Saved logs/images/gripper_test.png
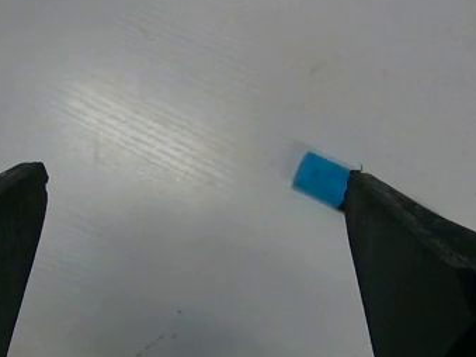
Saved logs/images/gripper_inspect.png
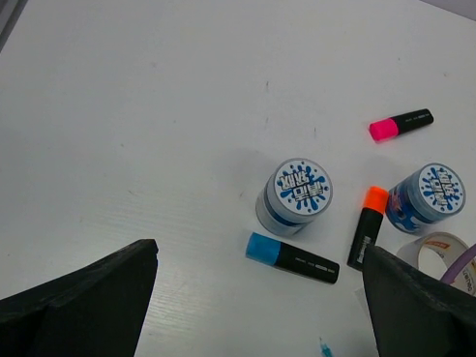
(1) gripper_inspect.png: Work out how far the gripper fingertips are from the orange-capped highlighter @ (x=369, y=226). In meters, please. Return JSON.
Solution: {"result_m": 0.317}
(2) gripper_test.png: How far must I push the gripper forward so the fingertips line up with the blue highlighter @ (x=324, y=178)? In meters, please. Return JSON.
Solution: {"result_m": 0.115}
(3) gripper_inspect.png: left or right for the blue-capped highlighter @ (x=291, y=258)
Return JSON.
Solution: {"result": "right"}
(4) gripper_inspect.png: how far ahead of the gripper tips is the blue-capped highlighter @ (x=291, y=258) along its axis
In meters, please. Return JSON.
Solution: {"result_m": 0.135}
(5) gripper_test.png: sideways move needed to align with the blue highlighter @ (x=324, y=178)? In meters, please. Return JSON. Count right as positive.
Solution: {"right_m": 0.075}
